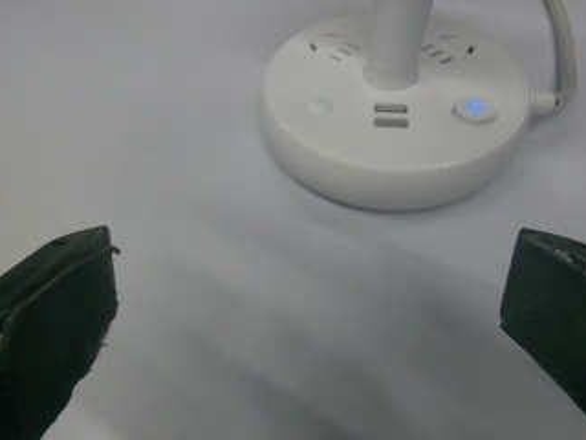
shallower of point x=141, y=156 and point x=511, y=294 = point x=511, y=294
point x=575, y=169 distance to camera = 18.7 cm
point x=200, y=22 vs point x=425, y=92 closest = point x=425, y=92
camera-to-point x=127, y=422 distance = 12.9 cm
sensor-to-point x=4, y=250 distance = 16.9 cm
